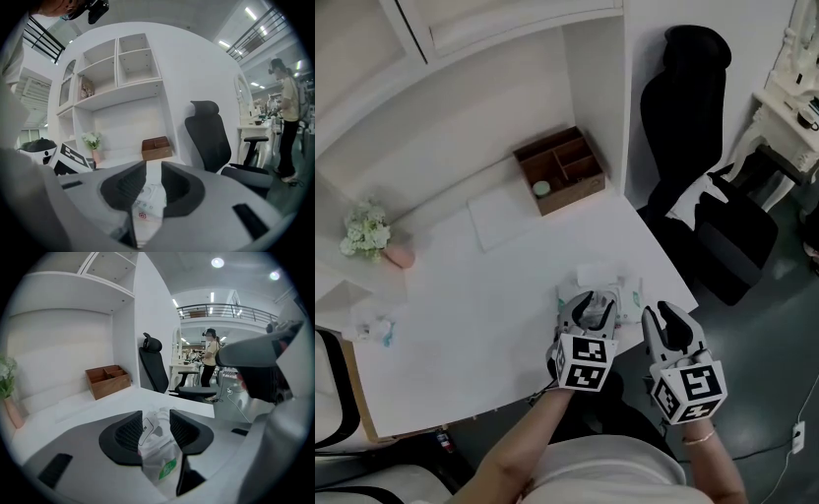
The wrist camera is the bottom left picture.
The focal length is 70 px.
The photo places pixel (x=146, y=314) at a depth of 68.5 centimeters.
Between pixel (x=131, y=374) and pixel (x=178, y=338), the lens is nearest to pixel (x=131, y=374).
Comparing how far pixel (x=102, y=324) and pixel (x=167, y=339) are from the camera, the nearer is pixel (x=102, y=324).
Between pixel (x=104, y=387) and pixel (x=189, y=395), the greater distance from the camera belongs to pixel (x=189, y=395).
In the real scene, pixel (x=131, y=374) and pixel (x=102, y=324) are separated by 39.5 centimeters, point to point.
Straight-line distance, pixel (x=189, y=395) to pixel (x=104, y=387): 45.2 centimeters.
The distance separating pixel (x=167, y=339) and pixel (x=178, y=338) is roughly 74.6 centimeters.
